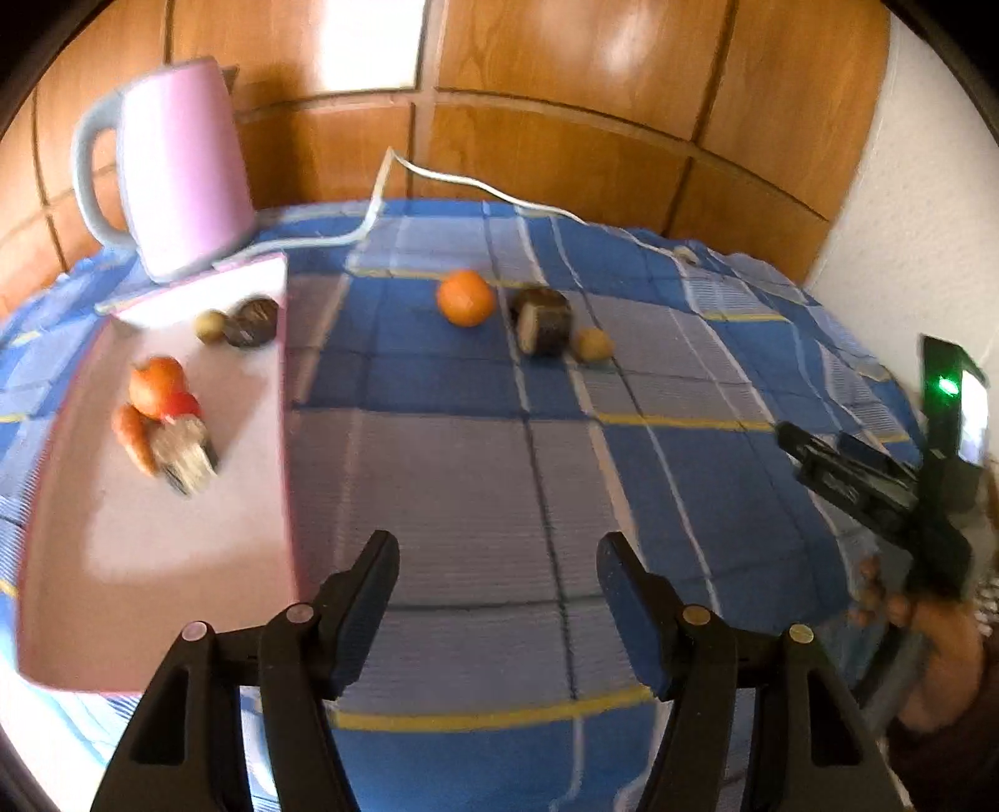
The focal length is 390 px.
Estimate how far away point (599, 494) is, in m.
0.19
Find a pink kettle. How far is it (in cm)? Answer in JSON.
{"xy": [203, 204], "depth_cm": 24.4}
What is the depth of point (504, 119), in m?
0.37
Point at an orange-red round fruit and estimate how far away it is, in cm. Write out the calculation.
Location: (466, 300)
Opposite edges: (446, 318), (484, 280)
Apparent size = sqrt((484 - 446)**2 + (318 - 280)**2) = 54 px
Real size ~ 3.7 cm
Distance from the camera = focal length * real size / apparent size = 390 * 3.7 / 54 = 26.7 cm
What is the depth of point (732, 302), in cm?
35.7
